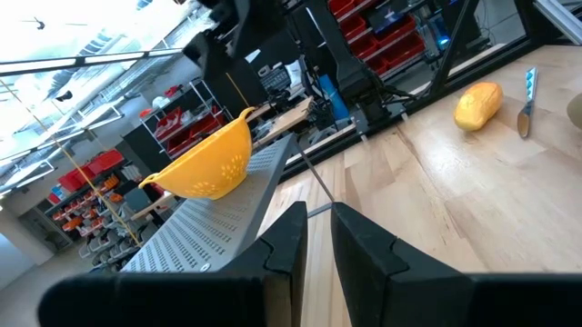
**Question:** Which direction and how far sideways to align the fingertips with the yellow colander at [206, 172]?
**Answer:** 4.6 in to the left.

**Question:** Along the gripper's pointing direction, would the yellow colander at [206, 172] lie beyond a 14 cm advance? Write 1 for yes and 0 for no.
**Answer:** 1

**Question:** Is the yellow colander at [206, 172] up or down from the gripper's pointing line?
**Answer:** Down.

